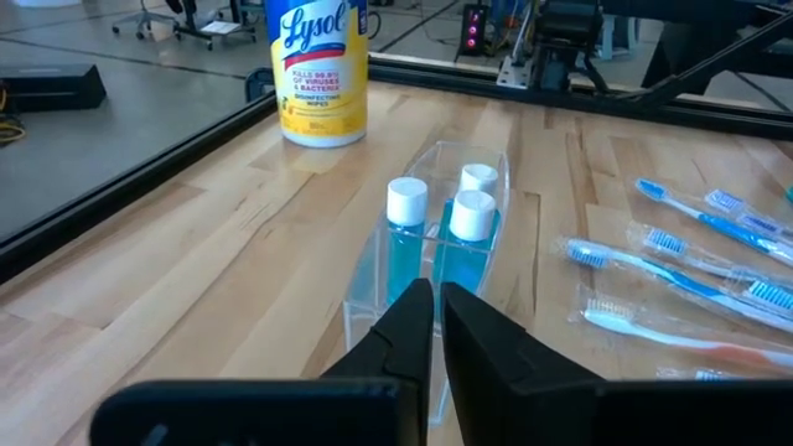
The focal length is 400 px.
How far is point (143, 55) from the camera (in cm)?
353.2
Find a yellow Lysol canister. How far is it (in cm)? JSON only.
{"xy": [319, 68], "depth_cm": 41.4}
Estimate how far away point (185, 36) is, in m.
4.06
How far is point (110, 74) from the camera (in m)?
3.09
